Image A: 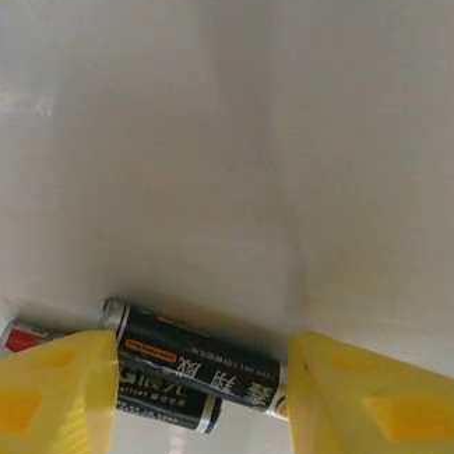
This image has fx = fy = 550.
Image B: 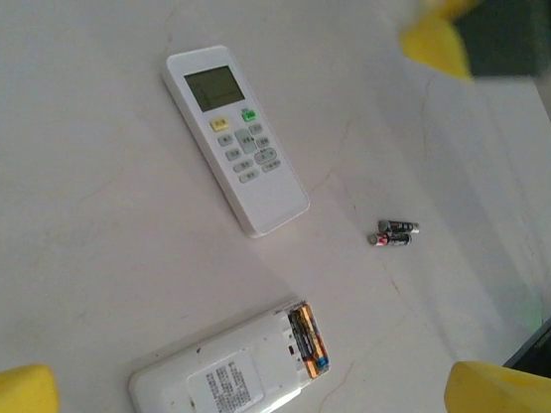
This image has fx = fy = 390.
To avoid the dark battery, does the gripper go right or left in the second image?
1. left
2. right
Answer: 1. left
